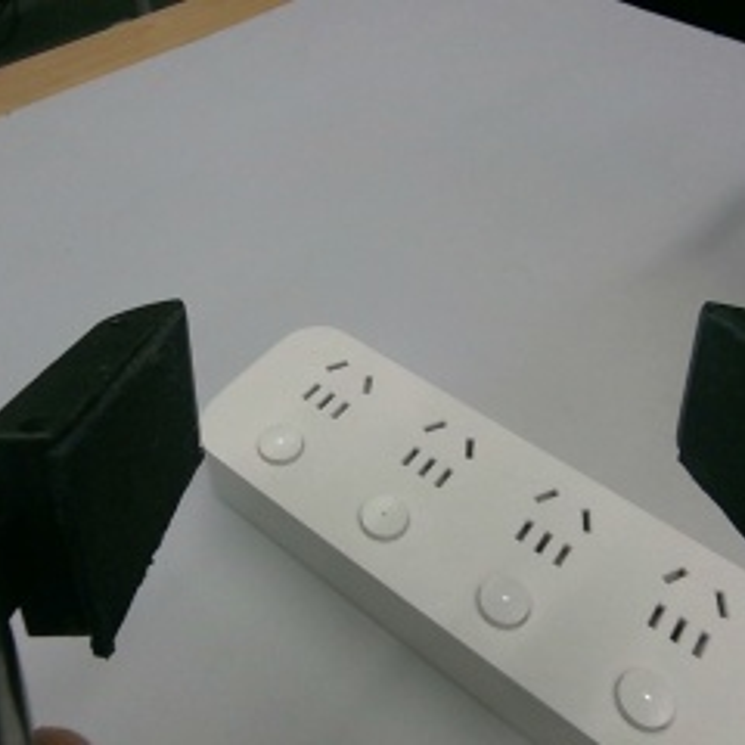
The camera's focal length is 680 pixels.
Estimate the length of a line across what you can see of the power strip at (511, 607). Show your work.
True size ~ 7.2 cm
Edges: (466, 685), (587, 479)
Size in pixels = sqrt((587 - 466)**2 + (685 - 479)**2) = 239 px
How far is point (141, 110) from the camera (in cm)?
40.6
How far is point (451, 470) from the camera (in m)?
0.215
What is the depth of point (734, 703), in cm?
17.2
